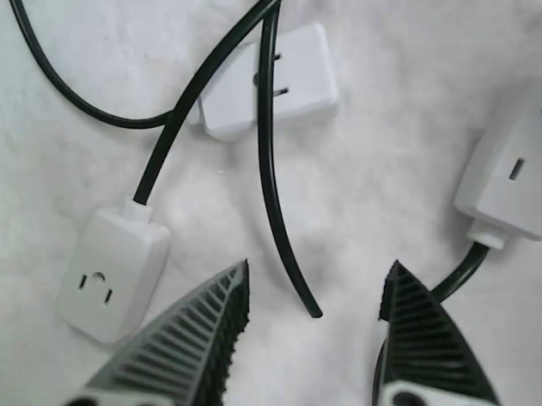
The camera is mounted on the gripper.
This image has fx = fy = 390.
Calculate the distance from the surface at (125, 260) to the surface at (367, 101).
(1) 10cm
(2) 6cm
(1) 10cm
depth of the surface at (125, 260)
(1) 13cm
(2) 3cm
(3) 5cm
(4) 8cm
(1) 13cm
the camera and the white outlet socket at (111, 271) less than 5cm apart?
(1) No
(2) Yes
(1) No
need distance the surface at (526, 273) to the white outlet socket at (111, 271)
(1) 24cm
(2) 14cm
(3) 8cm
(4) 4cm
(2) 14cm
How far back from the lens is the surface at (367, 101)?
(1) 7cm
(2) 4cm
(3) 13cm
(3) 13cm
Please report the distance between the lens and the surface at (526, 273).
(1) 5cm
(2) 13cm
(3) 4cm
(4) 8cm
(2) 13cm
